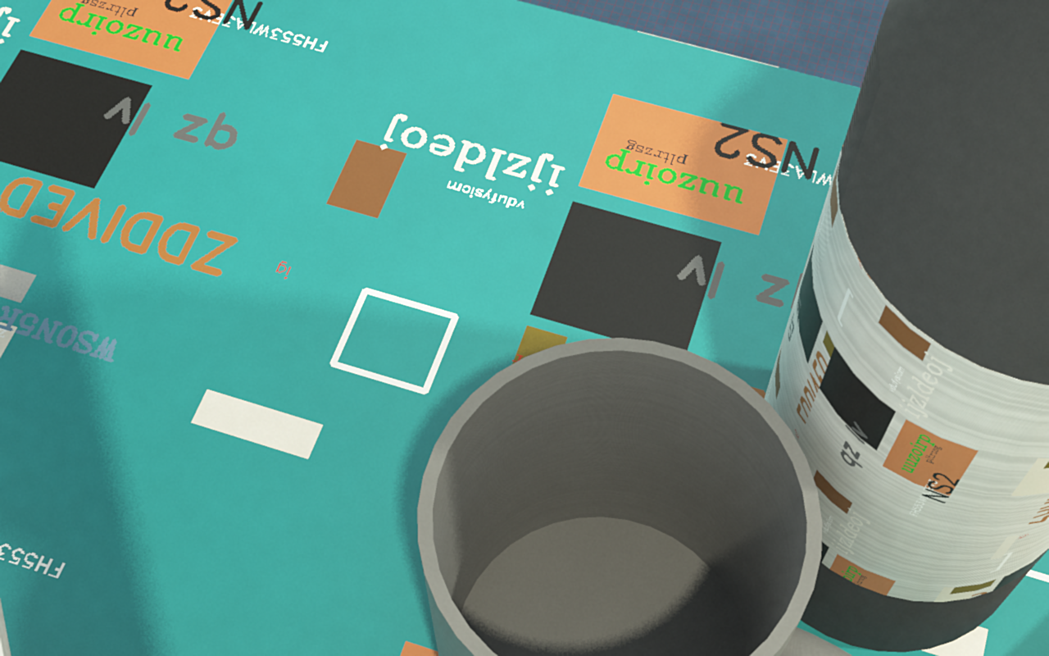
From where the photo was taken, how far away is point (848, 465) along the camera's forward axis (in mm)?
310

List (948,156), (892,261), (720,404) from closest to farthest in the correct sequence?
1. (948,156)
2. (892,261)
3. (720,404)

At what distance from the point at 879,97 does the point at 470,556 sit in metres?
0.174

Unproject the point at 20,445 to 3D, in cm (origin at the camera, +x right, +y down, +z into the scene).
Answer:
(-13.8, 3.2, 41.2)

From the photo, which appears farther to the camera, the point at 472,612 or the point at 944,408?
the point at 472,612

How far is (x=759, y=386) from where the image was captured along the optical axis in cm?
42.0

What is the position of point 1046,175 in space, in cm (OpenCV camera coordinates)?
(7.5, -2.2, 21.6)

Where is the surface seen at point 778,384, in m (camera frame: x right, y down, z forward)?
(0.057, 0.013, 0.337)

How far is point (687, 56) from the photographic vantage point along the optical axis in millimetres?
476

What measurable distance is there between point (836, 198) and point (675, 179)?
0.597 feet

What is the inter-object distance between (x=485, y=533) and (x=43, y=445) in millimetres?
130

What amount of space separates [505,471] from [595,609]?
0.057 meters

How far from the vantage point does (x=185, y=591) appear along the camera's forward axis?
39.2 centimetres

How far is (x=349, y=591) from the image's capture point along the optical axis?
39.2 cm

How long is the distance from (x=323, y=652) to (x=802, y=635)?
13.7 cm

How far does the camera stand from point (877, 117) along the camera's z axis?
0.795ft

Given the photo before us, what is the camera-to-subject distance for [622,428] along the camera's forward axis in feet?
1.143

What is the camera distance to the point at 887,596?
0.350 m

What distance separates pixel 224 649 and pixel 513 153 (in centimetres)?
17.0

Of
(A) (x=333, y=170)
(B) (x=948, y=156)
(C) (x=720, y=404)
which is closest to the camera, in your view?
(B) (x=948, y=156)

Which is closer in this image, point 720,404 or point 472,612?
point 720,404

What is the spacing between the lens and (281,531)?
0.400m
